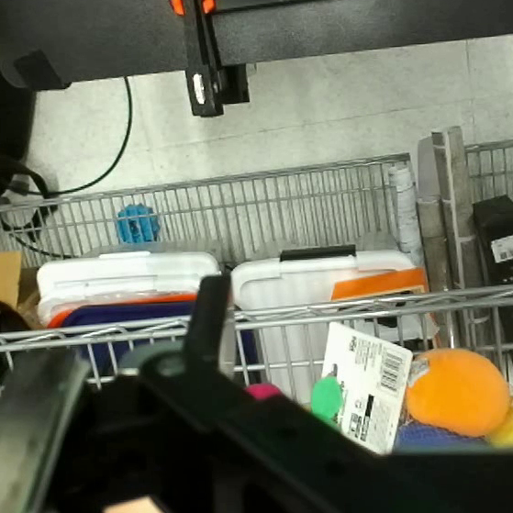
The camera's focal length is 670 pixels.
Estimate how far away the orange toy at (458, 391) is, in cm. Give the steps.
True size ≈ 7.8 cm
Endpoints: (410, 381), (509, 402)
Apparent size = √((509 − 410)² + (402 − 381)²) = 101 px
Depth = focal length × true size ÷ apparent size = 670 × 7.8 ÷ 101 = 51.7 cm
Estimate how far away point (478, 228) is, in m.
1.094
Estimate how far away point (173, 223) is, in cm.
129.8
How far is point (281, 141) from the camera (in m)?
1.279
